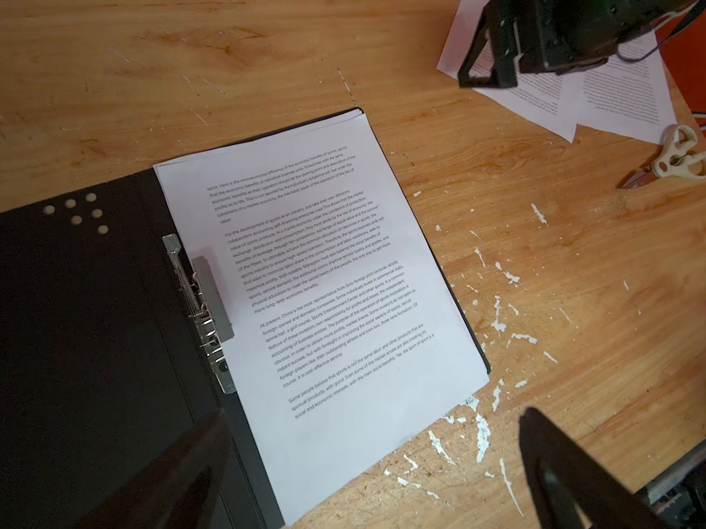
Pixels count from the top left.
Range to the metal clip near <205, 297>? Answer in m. 0.262 m
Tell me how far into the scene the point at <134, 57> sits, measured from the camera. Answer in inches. 12.0 in
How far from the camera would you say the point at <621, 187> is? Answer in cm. 38.2 cm
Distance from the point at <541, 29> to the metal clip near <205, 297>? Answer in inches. 14.3 in
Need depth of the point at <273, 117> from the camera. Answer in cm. 31.6 cm
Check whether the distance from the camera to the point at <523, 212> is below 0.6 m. yes
